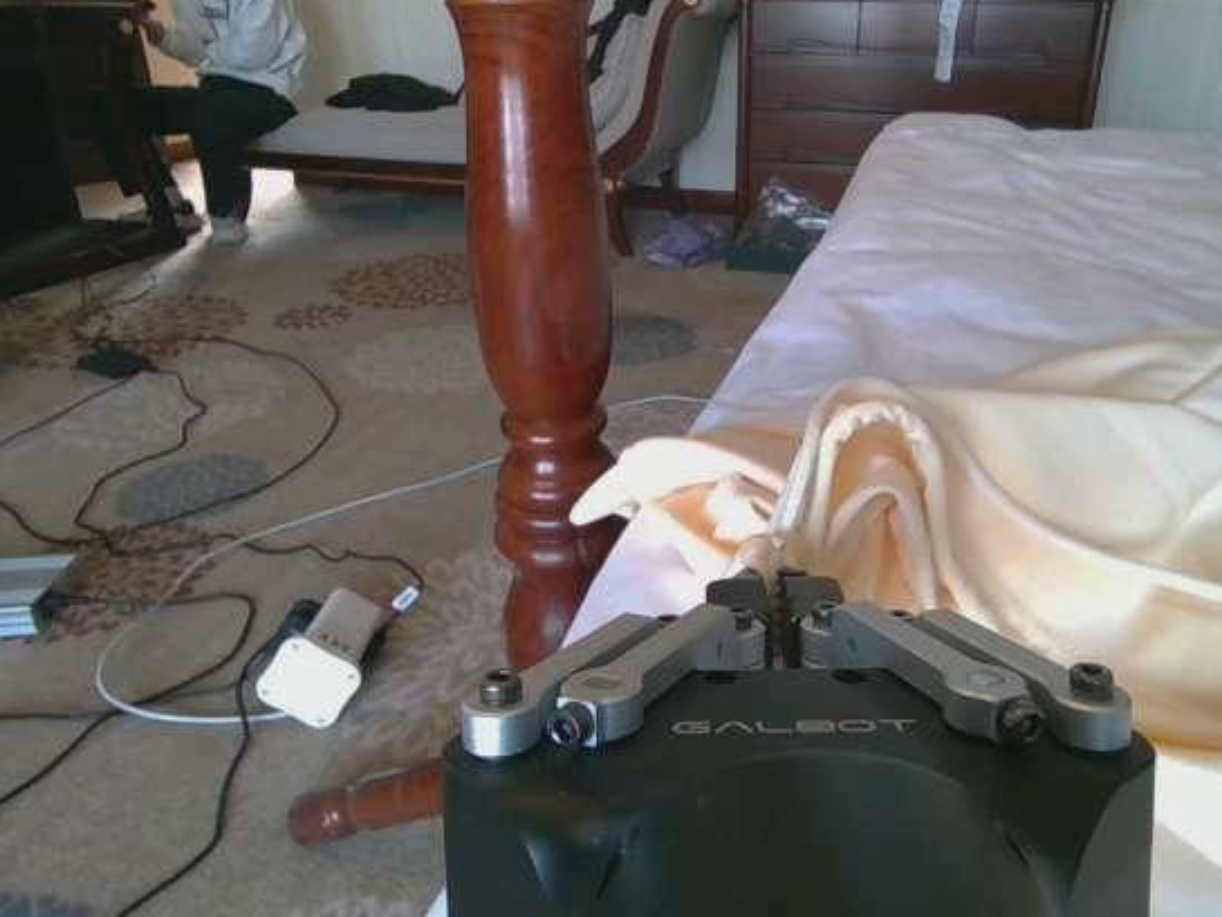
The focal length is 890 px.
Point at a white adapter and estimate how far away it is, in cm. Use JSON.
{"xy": [308, 680], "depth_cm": 105.0}
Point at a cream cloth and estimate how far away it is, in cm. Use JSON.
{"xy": [1196, 512], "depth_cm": 26.9}
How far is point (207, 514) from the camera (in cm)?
149.5
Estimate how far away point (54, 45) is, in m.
2.600
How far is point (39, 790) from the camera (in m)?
0.983
